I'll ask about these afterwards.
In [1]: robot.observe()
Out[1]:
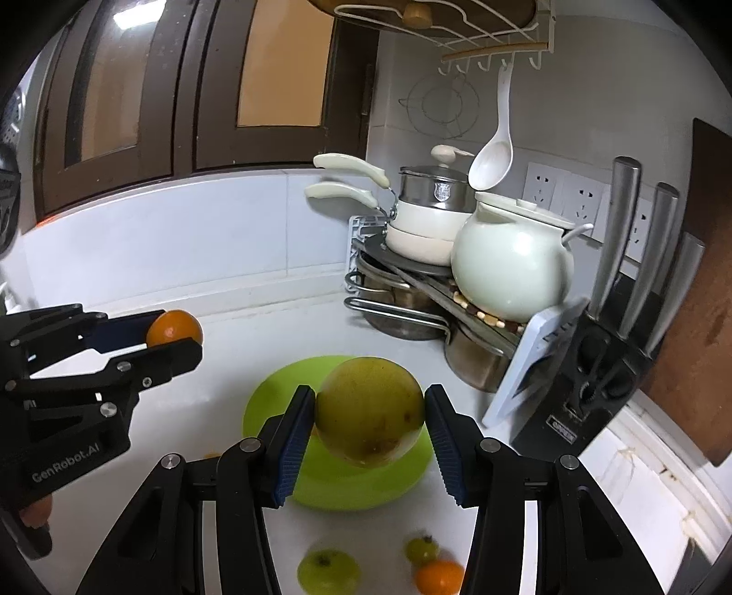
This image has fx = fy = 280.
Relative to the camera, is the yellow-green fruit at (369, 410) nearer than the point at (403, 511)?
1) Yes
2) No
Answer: 1
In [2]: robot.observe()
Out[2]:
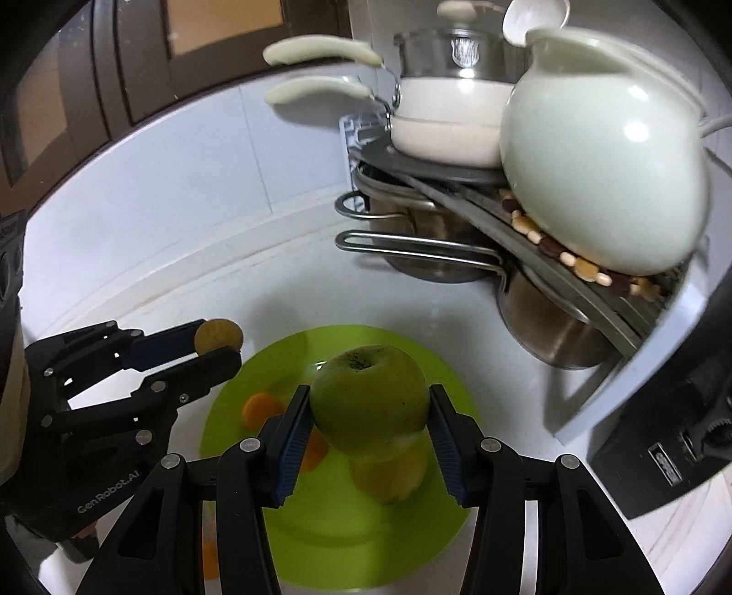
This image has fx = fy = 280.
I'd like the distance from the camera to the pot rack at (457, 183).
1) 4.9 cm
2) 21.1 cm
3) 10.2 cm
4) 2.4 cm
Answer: 2
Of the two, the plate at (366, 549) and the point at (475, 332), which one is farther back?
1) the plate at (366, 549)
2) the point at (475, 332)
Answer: 2
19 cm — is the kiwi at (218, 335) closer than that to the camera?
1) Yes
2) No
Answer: 1
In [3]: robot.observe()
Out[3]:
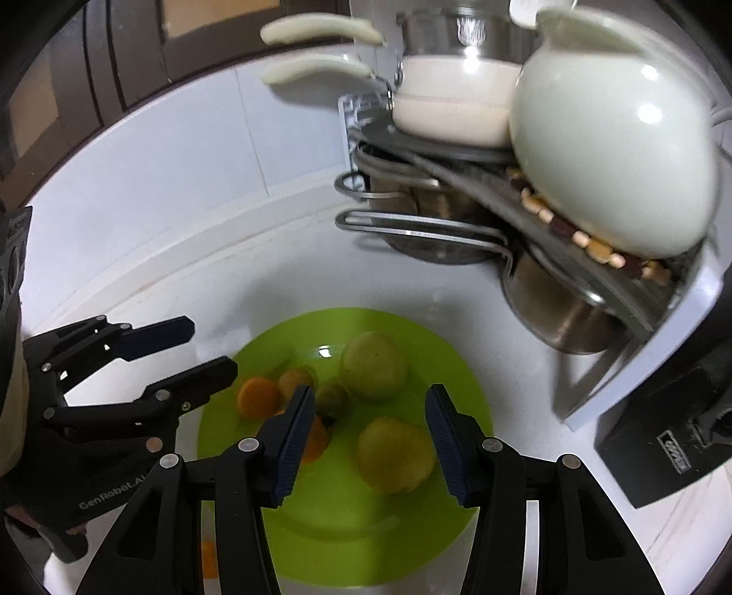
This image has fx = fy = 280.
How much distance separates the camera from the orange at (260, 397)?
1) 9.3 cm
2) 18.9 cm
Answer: 2
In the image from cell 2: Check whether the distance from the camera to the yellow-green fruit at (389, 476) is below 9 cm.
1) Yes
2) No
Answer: 2
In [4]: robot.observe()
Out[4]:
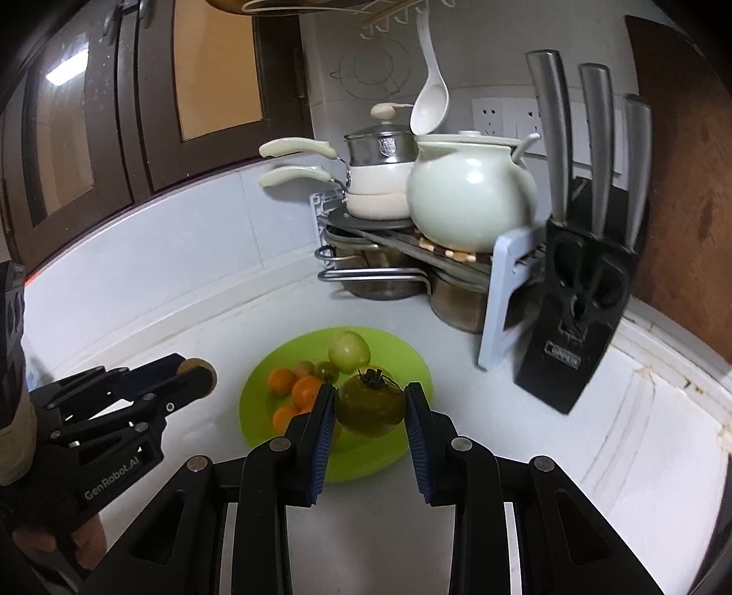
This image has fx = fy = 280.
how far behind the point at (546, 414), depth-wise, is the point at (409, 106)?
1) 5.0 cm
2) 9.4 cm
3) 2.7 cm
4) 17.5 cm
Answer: 2
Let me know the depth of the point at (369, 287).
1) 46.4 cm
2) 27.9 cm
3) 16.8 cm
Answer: 1
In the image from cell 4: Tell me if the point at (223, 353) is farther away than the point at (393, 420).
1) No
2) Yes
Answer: 2
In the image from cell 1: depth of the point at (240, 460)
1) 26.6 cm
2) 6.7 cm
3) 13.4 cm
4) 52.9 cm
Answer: 2
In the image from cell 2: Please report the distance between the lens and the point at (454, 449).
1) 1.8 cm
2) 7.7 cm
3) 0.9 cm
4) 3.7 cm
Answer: 2
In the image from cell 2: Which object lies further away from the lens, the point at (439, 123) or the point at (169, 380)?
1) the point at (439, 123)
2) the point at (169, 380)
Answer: 1
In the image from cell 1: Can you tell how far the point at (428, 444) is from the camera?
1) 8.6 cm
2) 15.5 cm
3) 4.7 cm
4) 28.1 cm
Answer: 4
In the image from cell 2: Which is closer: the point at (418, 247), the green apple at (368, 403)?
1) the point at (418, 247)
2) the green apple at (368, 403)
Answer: 2
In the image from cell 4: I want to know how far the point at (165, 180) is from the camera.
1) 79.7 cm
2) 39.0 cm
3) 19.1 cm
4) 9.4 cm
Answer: 2
